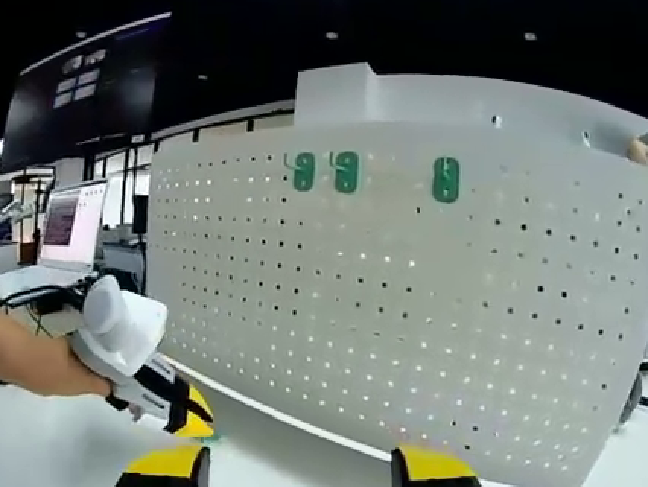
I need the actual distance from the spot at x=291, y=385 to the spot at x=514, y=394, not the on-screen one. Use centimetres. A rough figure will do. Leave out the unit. 27
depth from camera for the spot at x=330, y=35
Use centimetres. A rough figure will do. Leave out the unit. 237
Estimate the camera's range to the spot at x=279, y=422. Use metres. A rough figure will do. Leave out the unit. 0.37
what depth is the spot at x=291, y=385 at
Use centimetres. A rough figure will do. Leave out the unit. 37
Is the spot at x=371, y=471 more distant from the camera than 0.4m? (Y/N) N
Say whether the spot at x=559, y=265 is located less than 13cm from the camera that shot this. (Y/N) N
